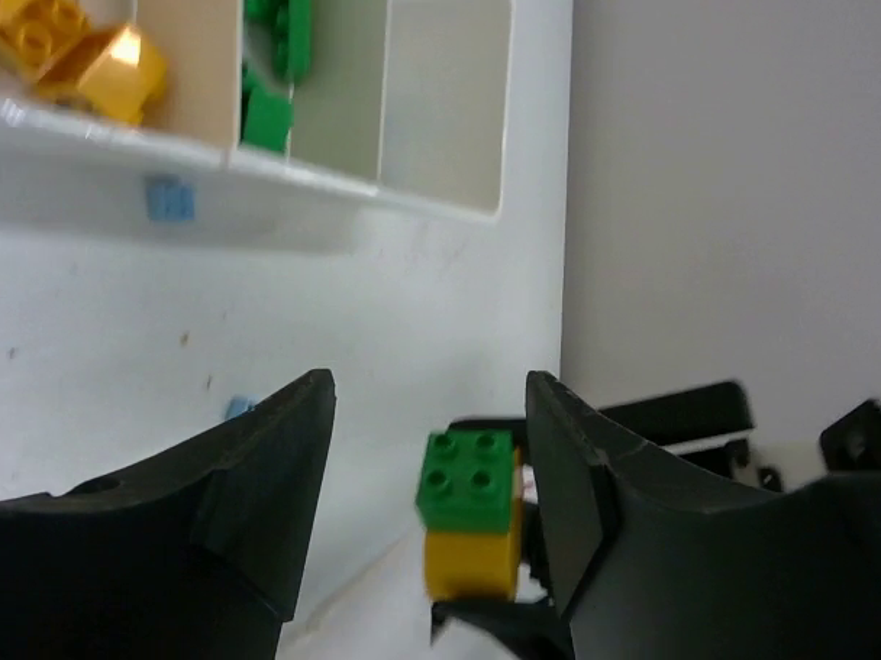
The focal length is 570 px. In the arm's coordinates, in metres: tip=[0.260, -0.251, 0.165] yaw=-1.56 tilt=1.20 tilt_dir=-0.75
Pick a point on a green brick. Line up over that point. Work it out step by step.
Green brick: at (467, 479)
Going straight down, the gripper lands at: (93, 335)
Gap right in the picture ≈ 0.042 m
Gap up in the picture ≈ -0.046 m
Picture right, in the arm's axes = (cos(yaw), sin(yaw)) = (cos(-1.56), sin(-1.56)) = (0.011, -1.000)
Picture up, in the arm's axes = (-sin(yaw), cos(yaw)) = (1.000, 0.011)
Move = gap right × picture right + gap up × picture up = 0.042 × (0.011, -1.000) + (-0.046) × (1.000, 0.011) = (-0.046, -0.043) m
Goal = tip + move = (0.260, -0.251) + (-0.046, -0.043) = (0.214, -0.294) m
Length of the move = √((-0.046)² + (-0.043)²) = 0.063 m
Lined up already (within 0.02 m)? 0.063 ≥ 0.02, so no
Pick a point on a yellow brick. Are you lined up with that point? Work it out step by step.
Yellow brick: at (474, 559)
Going straight down, the gripper lands at: (93, 335)
Gap right in the picture ≈ 0.042 m
Gap up in the picture ≈ -0.076 m
Picture right, in the arm's axes = (cos(yaw), sin(yaw)) = (cos(-1.56), sin(-1.56)) = (0.011, -1.000)
Picture up, in the arm's axes = (-sin(yaw), cos(yaw)) = (1.000, 0.011)
Move = gap right × picture right + gap up × picture up = 0.042 × (0.011, -1.000) + (-0.076) × (1.000, 0.011) = (-0.076, -0.043) m
Goal = tip + move = (0.260, -0.251) + (-0.076, -0.043) = (0.184, -0.294) m
Length of the move = √((-0.076)² + (-0.043)²) = 0.087 m
Lined up (within 0.02 m)? 0.087 ≥ 0.02, so no
